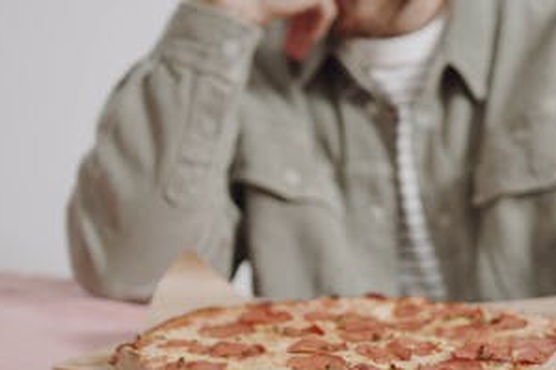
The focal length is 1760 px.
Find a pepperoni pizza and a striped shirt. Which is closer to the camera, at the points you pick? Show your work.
Pepperoni pizza: at (346, 363), depth ≈ 125.9 cm
Striped shirt: at (402, 93), depth ≈ 187.3 cm
Depths: 125.9 < 187.3
Closer: pepperoni pizza
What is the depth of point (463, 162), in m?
1.86
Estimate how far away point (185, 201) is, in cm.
180.1
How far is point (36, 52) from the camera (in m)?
2.44
